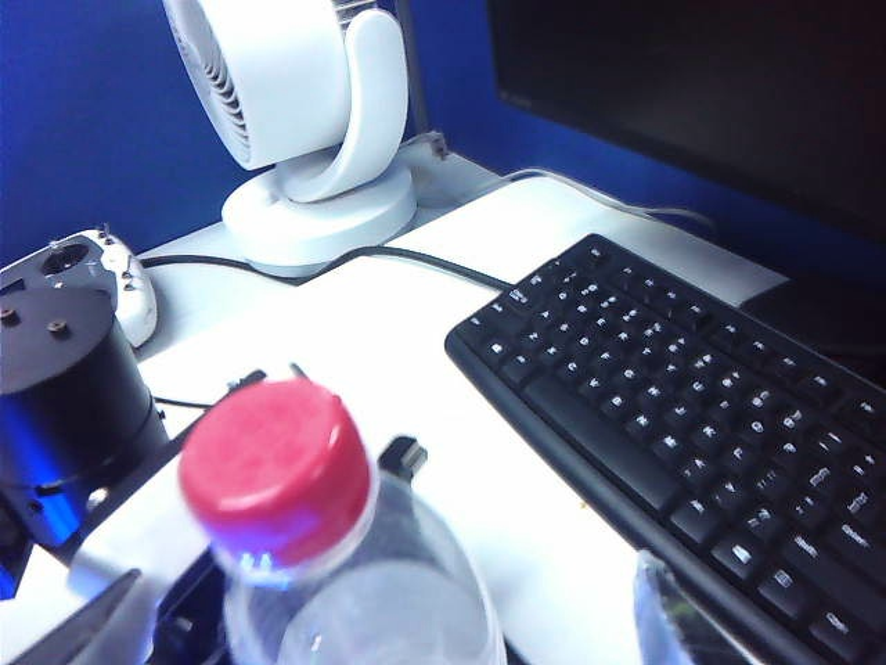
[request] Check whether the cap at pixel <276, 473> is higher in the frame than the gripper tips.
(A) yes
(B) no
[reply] A
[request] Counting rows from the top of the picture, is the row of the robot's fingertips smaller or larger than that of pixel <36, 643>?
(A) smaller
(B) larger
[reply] A
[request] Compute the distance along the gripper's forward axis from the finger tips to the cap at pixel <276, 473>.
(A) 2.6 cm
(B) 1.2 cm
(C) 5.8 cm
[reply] B
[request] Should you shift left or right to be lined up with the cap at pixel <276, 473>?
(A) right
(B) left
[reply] B
